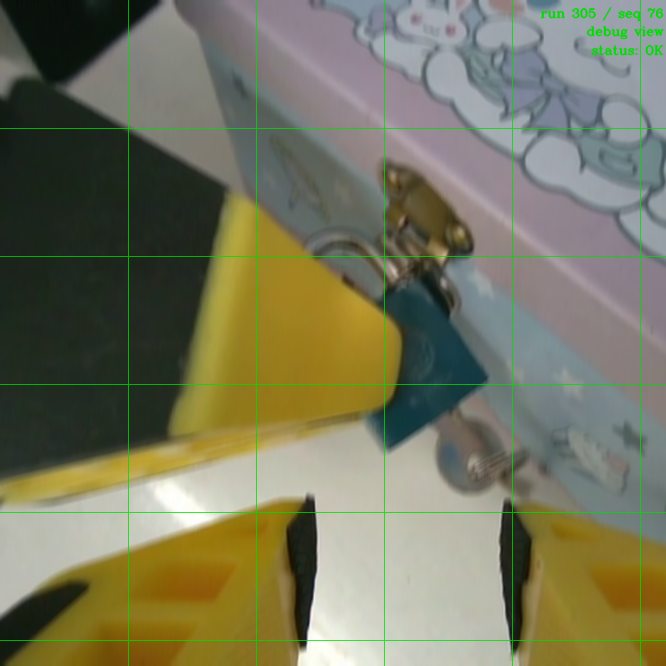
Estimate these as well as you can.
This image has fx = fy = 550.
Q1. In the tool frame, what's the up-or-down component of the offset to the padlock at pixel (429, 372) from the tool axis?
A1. 2.0 cm up

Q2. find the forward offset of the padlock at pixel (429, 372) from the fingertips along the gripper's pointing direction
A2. Approximately 1.8 cm

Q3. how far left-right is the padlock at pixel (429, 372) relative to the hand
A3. 0.4 cm to the right

